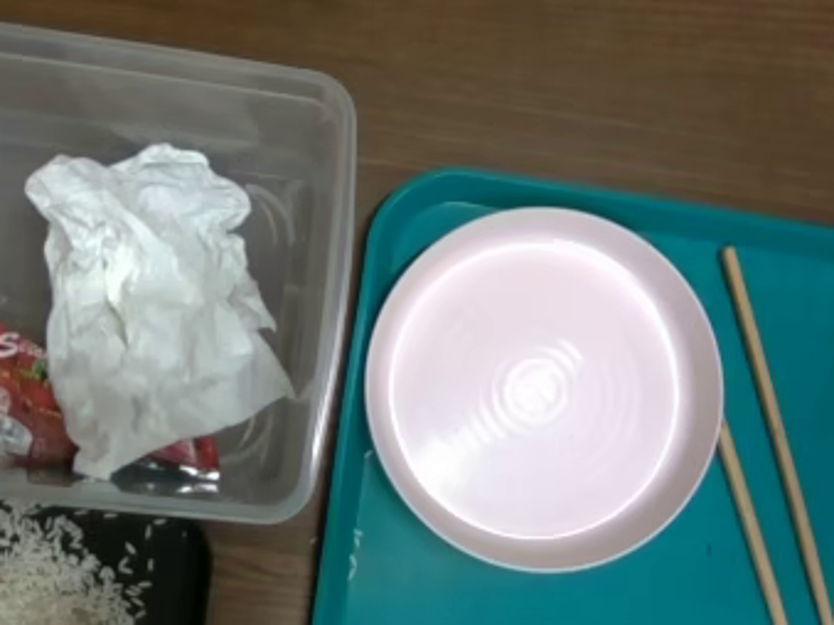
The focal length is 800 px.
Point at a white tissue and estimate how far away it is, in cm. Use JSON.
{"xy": [166, 370], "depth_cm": 37.5}
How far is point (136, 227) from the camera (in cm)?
37.3
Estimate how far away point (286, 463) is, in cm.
39.7
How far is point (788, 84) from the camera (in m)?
0.45
